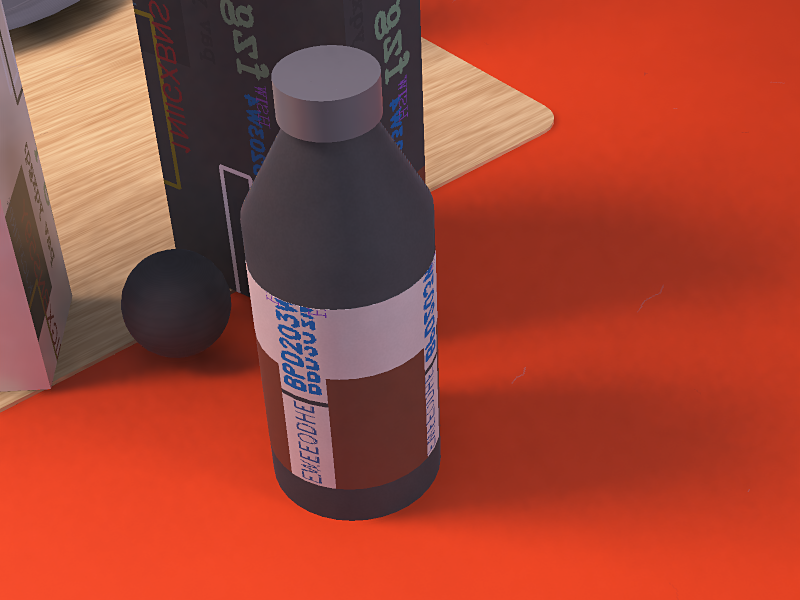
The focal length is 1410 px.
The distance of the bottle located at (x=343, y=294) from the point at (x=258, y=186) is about 1.6 inches.
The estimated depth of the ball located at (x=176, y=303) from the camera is 19.4 inches.
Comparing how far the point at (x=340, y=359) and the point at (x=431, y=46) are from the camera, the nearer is the point at (x=340, y=359).
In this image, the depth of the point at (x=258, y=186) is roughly 15.8 inches.
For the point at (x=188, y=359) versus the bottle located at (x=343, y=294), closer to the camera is the bottle located at (x=343, y=294).
